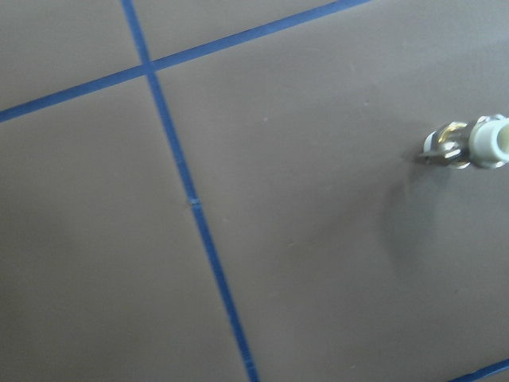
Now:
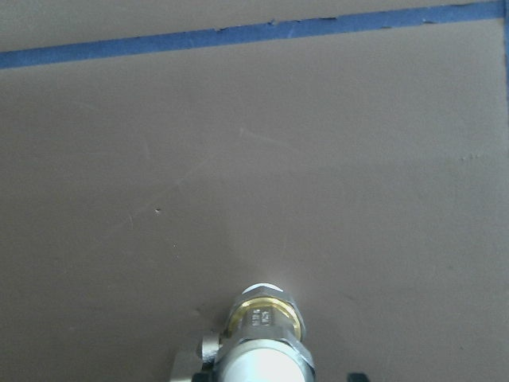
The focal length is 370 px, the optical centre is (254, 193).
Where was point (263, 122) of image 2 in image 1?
[416, 37]
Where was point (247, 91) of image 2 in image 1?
[403, 20]
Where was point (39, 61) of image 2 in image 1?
[278, 28]
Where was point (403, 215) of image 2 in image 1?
[504, 73]
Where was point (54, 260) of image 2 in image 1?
[311, 147]
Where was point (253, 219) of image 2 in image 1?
[422, 94]
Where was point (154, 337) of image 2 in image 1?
[380, 180]
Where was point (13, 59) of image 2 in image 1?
[262, 30]
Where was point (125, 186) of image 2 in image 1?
[344, 92]
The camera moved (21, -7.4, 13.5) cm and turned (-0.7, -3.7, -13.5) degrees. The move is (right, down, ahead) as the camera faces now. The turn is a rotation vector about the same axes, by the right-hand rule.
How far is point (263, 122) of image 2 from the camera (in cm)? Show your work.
Match in image 1: (416, 37)
Lens distortion: small
Without the rotation = (416, 37) rotated by (0.7, 3.7, 13.5) degrees = (480, 73)
Disparity in x = 480 − 263 = 217 px
Pixels from centre = 480 − 254 = 226 px
Depth = (focal length × move right − pixels from centre × move ahead) ÷ disparity = (370 × 21 − 226 × 13.5) ÷ 217 = (7770 − 3051) ÷ 217 = 4719 ÷ 217 = 21.7 cm
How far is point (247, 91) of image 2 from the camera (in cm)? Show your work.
Match in image 1: (403, 20)
Lens distortion: small
Without the rotation = (403, 20) rotated by (0.7, 3.7, 13.5) degrees = (471, 53)
Disparity in x = 471 − 247 = 224 px
Pixels from centre = 471 − 254 = 217 px
Depth = (focal length × move right − pixels from centre × move ahead) ÷ disparity = (370 × 21 − 217 × 13.5) ÷ 224 = (7770 − 2929.5) ÷ 224 = 4840.5 ÷ 224 = 21.6 cm
